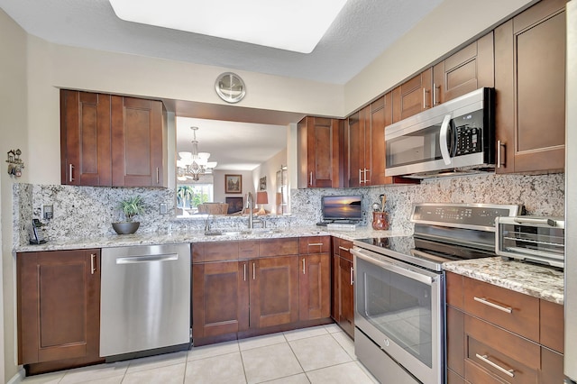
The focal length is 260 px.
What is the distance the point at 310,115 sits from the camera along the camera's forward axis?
111 inches

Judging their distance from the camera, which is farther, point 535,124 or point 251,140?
point 251,140

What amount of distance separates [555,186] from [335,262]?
62.7 inches

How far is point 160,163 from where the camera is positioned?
2.31 m

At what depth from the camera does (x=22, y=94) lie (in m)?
1.97

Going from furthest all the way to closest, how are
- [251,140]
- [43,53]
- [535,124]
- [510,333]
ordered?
[251,140] → [43,53] → [535,124] → [510,333]

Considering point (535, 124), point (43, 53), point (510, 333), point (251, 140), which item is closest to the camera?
point (510, 333)

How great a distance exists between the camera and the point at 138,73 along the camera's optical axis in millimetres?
2234

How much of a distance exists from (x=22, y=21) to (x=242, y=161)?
5.20 m

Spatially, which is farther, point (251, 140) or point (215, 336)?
point (251, 140)

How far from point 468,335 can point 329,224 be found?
169 centimetres

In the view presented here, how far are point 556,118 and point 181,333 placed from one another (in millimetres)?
2620

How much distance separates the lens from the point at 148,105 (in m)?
2.29

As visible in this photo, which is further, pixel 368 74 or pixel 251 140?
pixel 251 140

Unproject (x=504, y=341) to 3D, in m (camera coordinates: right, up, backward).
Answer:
(0.86, -0.59, -1.05)

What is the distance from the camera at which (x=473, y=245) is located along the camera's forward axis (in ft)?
5.53

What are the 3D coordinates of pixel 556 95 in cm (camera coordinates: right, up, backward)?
(115, 42, -113)

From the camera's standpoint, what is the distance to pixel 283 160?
559cm

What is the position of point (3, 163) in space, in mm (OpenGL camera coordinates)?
(-1912, 190, -1772)

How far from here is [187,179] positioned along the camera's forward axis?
16.7ft

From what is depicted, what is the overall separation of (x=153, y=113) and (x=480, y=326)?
2.64m

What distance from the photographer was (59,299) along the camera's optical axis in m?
1.88

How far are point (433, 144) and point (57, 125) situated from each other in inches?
112
